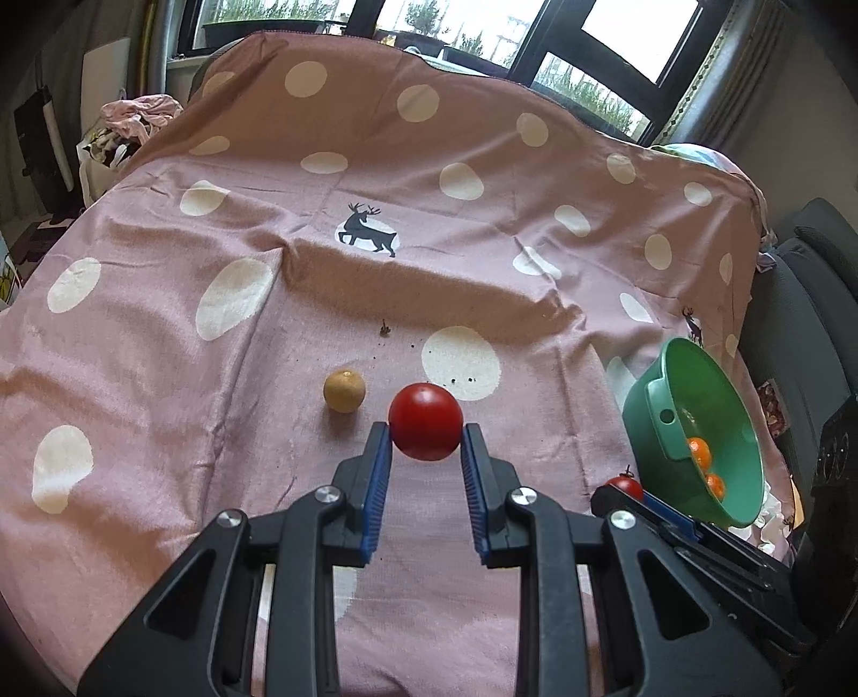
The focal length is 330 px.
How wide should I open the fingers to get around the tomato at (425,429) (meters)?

0.027 m

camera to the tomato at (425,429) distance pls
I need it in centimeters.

Approximately 11.2 cm.

